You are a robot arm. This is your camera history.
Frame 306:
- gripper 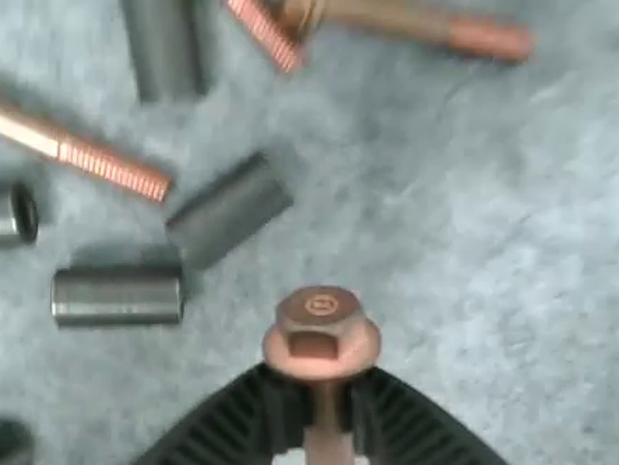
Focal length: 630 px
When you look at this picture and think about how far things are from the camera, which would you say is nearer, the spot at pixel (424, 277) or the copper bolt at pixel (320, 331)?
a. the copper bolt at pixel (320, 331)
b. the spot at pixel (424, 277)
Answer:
a.
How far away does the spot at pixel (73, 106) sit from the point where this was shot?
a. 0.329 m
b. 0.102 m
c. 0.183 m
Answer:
c.
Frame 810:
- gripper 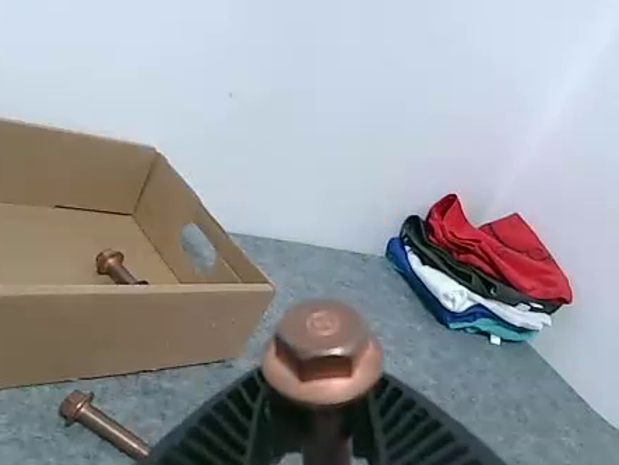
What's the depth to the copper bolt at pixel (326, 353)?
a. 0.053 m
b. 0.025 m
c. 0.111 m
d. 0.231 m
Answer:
c.
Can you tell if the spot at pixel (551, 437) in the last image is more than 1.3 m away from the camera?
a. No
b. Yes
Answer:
a.
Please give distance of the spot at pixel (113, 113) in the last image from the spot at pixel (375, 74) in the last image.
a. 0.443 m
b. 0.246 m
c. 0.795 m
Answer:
b.
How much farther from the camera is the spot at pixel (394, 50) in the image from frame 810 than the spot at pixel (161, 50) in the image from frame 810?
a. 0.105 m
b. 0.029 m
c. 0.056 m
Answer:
a.
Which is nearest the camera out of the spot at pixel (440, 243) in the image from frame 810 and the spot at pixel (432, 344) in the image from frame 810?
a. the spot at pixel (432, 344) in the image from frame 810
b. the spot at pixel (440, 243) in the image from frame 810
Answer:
a.
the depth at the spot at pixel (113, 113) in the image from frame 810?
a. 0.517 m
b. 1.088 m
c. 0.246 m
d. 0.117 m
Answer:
a.
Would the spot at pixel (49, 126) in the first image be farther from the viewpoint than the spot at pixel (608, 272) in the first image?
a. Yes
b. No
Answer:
b.
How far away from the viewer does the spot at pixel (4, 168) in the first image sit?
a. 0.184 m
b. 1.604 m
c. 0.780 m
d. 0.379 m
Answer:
a.
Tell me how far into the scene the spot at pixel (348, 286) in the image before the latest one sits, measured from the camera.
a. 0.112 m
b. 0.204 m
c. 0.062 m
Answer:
b.
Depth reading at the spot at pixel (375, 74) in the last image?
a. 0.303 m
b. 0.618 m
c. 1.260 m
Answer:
b.
